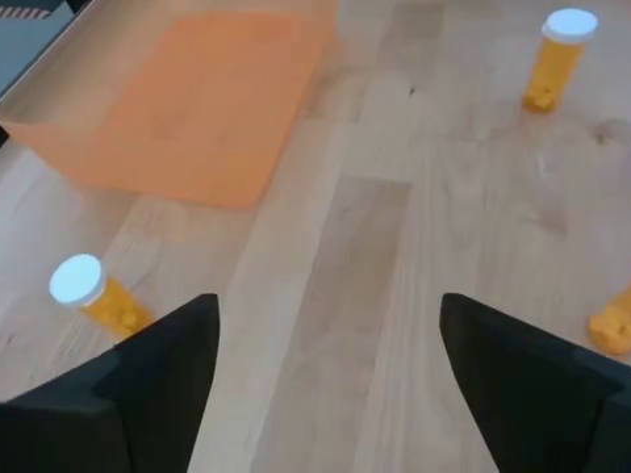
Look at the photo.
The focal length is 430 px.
1. To line up with the white cap @ [569, 26], should the gripper slide right or left?
Right
2. Where the white cap @ [569, 26] is the reference, is the medicine bottle @ [87, 291] right or left of it in the photo?
Left
3. vertically in the picture, does the medicine bottle @ [87, 291] go down or up to reach the white cap @ [569, 26]?
Up
